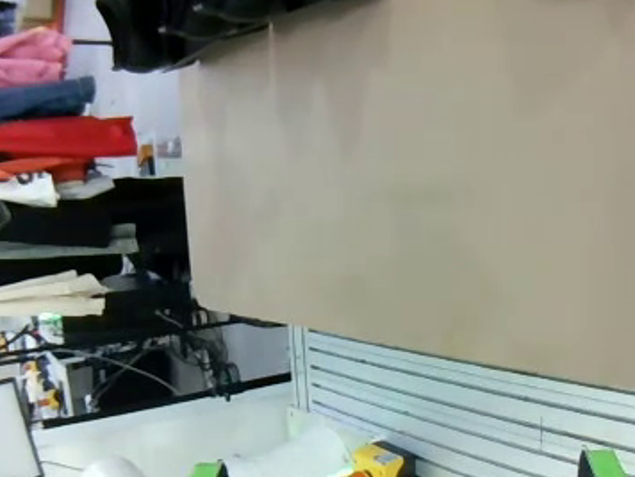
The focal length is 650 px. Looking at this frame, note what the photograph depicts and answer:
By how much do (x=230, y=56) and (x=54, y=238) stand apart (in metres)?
1.299

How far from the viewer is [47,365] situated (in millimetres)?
3256

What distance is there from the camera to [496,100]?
0.515 metres

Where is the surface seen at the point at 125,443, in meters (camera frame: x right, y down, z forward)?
(-0.399, 0.409, 1.240)

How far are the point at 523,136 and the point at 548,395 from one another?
0.309 meters

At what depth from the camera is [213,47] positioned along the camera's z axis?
941 millimetres

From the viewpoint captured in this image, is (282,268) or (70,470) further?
(70,470)

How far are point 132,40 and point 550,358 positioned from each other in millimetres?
646

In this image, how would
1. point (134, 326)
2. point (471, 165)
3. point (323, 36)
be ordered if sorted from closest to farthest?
point (471, 165) → point (323, 36) → point (134, 326)

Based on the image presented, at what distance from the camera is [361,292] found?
27.15 inches

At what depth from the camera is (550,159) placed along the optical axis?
47.6 centimetres

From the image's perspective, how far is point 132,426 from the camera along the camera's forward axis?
1283 mm

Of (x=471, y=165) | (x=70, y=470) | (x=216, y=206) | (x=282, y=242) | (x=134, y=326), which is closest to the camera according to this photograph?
(x=471, y=165)

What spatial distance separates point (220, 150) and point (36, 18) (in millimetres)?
4914

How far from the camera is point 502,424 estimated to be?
71.2 cm

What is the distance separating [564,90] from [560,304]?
0.166 meters

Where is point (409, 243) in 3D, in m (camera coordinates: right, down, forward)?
(0.088, 0.005, 0.619)

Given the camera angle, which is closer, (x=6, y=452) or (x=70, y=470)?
(x=6, y=452)

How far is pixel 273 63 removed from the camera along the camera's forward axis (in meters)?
0.804

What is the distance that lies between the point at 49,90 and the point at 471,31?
5.508 ft

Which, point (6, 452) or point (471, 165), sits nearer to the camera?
point (471, 165)

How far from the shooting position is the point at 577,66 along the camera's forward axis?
0.448 meters

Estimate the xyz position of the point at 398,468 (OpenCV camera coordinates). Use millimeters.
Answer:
(105, 308, 827)
